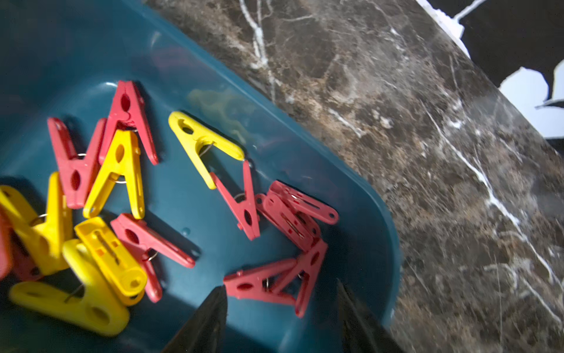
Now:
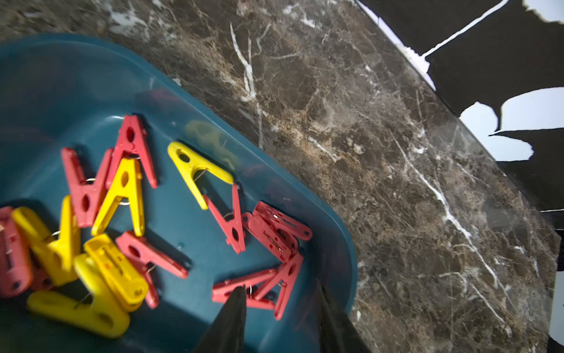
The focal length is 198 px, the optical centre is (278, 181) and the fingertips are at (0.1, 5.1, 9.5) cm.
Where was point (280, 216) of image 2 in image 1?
[300, 196]
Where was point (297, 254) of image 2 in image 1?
[320, 241]
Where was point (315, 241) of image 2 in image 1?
[341, 225]
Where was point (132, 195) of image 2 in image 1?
[129, 172]
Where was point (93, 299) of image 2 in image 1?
[86, 290]
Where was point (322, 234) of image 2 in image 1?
[353, 216]
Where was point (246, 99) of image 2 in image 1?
[257, 66]
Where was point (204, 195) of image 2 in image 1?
[211, 172]
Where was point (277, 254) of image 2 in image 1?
[297, 240]
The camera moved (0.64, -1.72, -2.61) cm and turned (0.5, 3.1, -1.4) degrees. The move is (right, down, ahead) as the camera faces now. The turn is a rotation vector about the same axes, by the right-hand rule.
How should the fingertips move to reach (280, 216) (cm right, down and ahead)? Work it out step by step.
Same point in image 1: (300, 196)
Lens distortion: small, but non-square pixels can throw off triangulation
Depth by eye ≈ 18.4 cm
Right of the camera ≈ 0.2 cm
Down from the camera ≈ 3.0 cm
From the fingertips = (right, down, depth) - fingertips = (0.2, 3.0, 18.4) - (0.1, 5.1, 9.5) = (0.1, -2.1, 8.9) cm
Between the fingers? no
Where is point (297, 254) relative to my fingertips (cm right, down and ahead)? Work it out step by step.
Same point in image 1: (320, 241)
Lens distortion: small
With the camera's turn undone = (320, 241) rotated by (-0.5, -3.1, 1.4) degrees = (308, 243)
Parallax in x = 308 - 297 = 11 px
Pixels from centre = 308 - 278 = 30 px
Depth = (focal length · move right - pixels from centre · move ahead) / parallax = (198 · 0.64 - 30 · (-2.61)) / 11 = (126.72 - (-78.3)) / 11 = 205.02 / 11 = 18.6 cm
Right of the camera ≈ 1.7 cm
Down from the camera ≈ 6.4 cm
From the fingertips = (right, down, depth) - fingertips = (1.7, 6.4, 18.6) - (0.1, 5.1, 9.5) = (1.6, 1.3, 9.1) cm
Between the fingers? no
